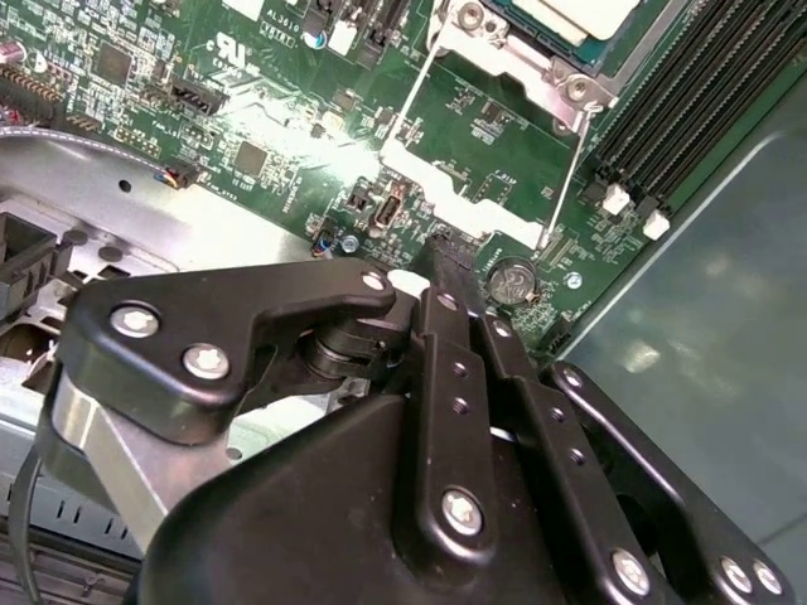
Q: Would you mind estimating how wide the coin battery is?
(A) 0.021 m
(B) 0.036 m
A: (A) 0.021 m
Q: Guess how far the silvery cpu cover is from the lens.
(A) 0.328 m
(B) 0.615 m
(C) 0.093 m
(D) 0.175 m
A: (D) 0.175 m
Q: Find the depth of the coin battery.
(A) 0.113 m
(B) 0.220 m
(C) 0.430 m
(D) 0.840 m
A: (B) 0.220 m
